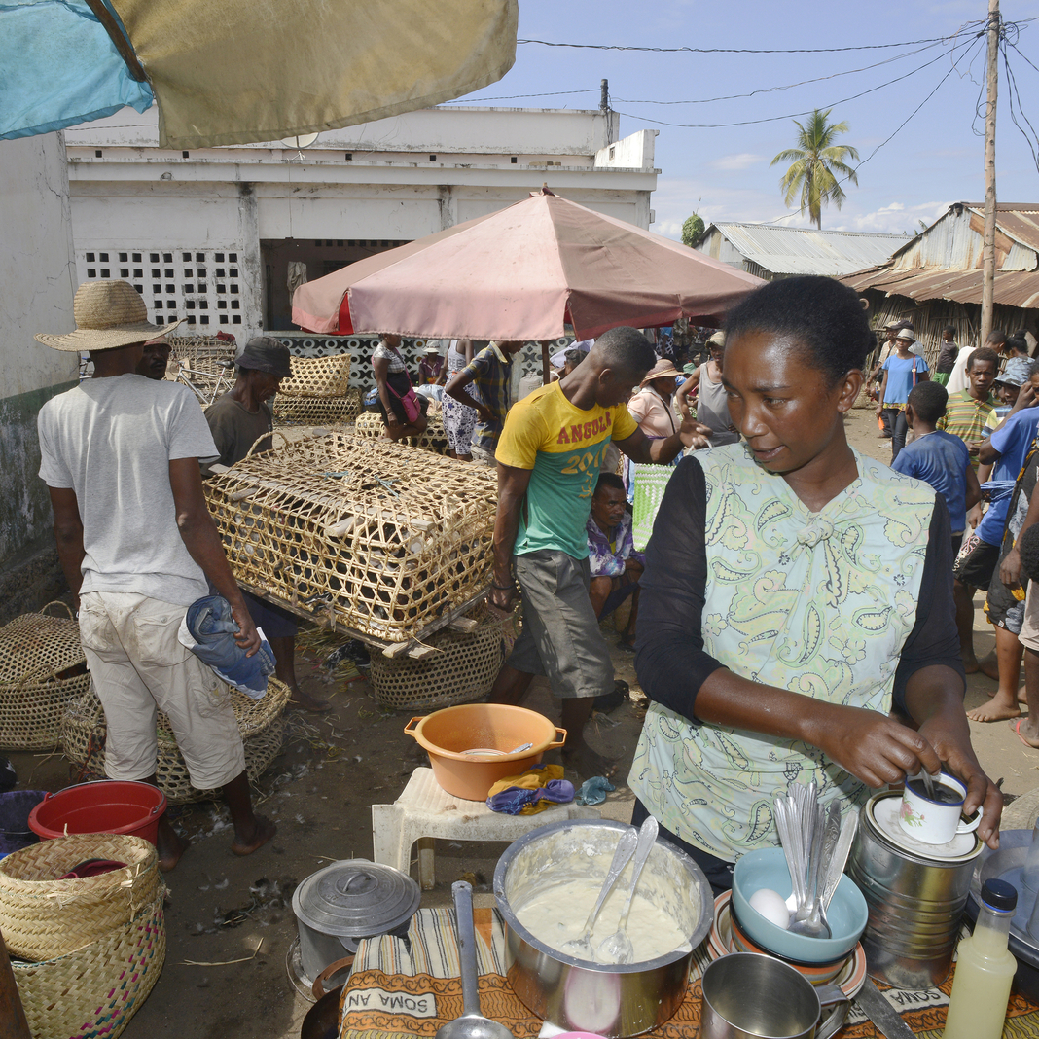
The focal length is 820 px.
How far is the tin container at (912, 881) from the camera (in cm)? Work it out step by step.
Edge pixels: (879, 792), (923, 988)
Physical size across the line of sight ≈ 34.1 cm
Size in the image = √((923 − 879)² + (988 − 792)²) = 201 px
Depth = focal length × physical size / size in the image = 820 × 34.1 / 201 = 139.1 cm
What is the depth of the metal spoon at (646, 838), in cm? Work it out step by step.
Edge pixels: (655, 818), (604, 962)
Physical size across the line of sight ≈ 27.3 cm
Size in the image = √((655 − 604)² + (962 − 818)²) = 153 px
Depth = focal length × physical size / size in the image = 820 × 27.3 / 153 = 146.3 cm
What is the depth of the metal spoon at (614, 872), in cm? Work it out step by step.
Edge pixels: (637, 831), (572, 953)
Physical size across the line of sight ≈ 25.2 cm
Size in the image = √((637 − 572)² + (953 − 831)²) = 138 px
Depth = focal length × physical size / size in the image = 820 × 25.2 / 138 = 149.7 cm
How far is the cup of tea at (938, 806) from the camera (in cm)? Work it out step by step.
Edge pixels: (941, 772), (940, 844)
Physical size across the line of sight ≈ 11.6 cm
Size in the image = √((941 − 940)² + (844 − 772)²) = 72 px
Depth = focal length × physical size / size in the image = 820 × 11.6 / 72 = 132.1 cm
